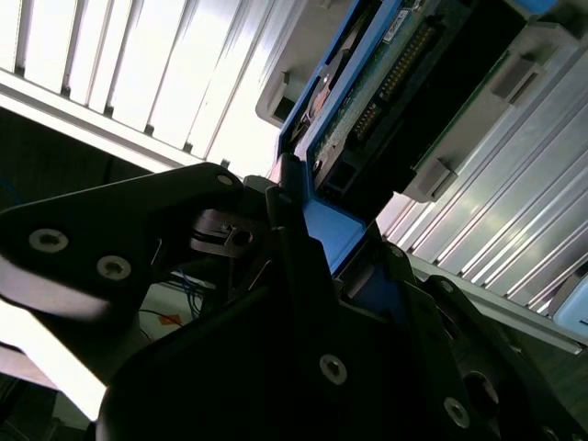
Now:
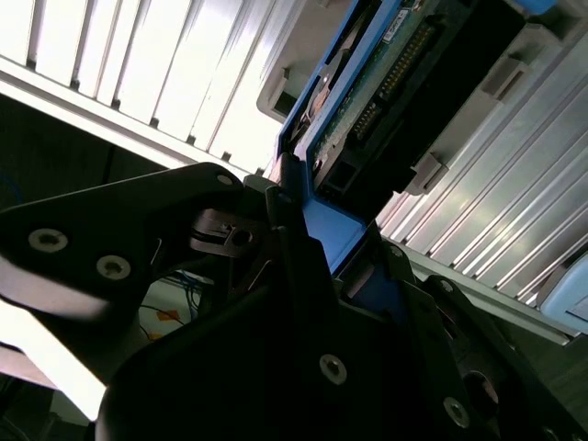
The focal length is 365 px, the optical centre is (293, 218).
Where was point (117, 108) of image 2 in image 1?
[109, 116]
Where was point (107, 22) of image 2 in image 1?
[98, 25]
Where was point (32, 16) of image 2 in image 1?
[19, 19]
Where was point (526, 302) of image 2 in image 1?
[538, 311]
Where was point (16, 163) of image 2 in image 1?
[15, 168]
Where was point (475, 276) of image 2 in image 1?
[484, 284]
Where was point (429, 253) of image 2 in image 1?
[436, 261]
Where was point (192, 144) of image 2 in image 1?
[189, 152]
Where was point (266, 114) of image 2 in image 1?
[266, 120]
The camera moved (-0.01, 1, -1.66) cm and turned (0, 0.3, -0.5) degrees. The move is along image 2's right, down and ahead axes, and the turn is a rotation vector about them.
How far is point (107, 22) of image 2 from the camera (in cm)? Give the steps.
In image 1: (98, 25)
Lens distortion: small
Without the rotation = (98, 25) rotated by (0, -0.3, 0.5) degrees = (97, 23)
Disparity in x = 97 - 107 = -10 px
Pixels from centre = 97 - 293 = -196 px
Depth = (focal length * move right - pixels from centre * move ahead) / disparity = (365 * (-0.01) - (-196) * (-1.66)) / (-10) = (-3.65 - 325.36) / (-10) = -329.01 / (-10) = 32.9 cm
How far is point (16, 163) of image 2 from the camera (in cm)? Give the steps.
In image 1: (15, 168)
Lens distortion: small
Without the rotation = (15, 168) rotated by (0, -0.3, 0.5) degrees = (12, 165)
Disparity in x = 12 - 16 = -4 px, too small to triangulate
Estimated depth ≈ 126.7 cm
